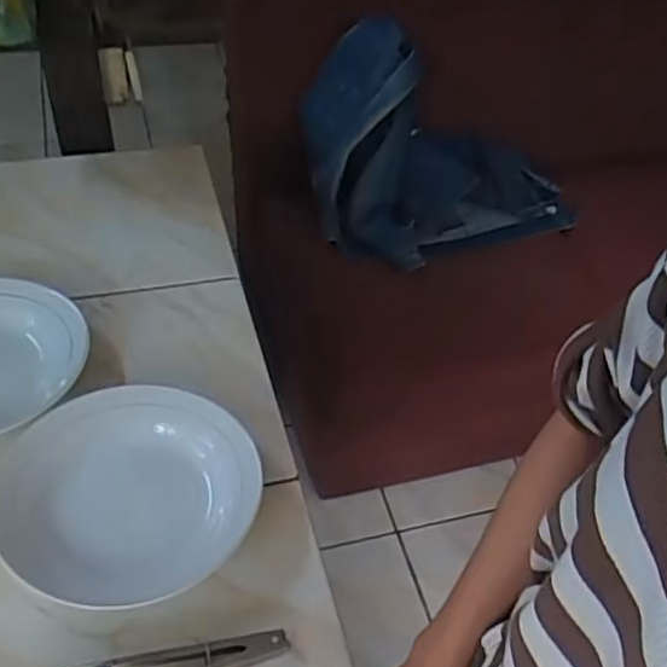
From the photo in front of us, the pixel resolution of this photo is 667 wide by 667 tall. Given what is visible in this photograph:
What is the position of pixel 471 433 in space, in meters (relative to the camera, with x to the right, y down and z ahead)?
(0.247, 0.178, 1.349)

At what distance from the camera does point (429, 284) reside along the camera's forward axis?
5.099 feet

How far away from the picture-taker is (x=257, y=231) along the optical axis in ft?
4.895

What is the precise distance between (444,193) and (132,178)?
0.686 m

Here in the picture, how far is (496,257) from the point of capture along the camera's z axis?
154.4cm

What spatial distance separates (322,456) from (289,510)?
0.617 m

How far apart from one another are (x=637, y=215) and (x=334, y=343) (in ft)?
2.217

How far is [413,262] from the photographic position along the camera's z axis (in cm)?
148.9

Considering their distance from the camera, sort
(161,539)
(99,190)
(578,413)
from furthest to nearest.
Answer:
1. (99,190)
2. (161,539)
3. (578,413)

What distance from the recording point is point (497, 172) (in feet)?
5.253

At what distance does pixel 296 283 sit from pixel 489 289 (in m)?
0.400

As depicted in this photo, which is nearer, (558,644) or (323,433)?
(558,644)

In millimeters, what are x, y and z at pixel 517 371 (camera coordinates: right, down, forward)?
(311, 65, 1281)

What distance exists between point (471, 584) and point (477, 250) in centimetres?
111.1

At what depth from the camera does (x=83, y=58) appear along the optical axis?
107.1 cm

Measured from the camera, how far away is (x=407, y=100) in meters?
1.436

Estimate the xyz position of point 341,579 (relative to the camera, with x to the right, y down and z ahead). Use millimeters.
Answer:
(15, 467, 1429)

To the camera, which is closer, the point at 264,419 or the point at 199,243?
the point at 264,419

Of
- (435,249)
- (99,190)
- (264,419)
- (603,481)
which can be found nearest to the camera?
(603,481)

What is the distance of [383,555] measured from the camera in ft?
4.743

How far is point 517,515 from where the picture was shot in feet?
1.569

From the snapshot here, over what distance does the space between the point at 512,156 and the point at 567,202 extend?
21.5 cm

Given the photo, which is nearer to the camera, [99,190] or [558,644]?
[558,644]
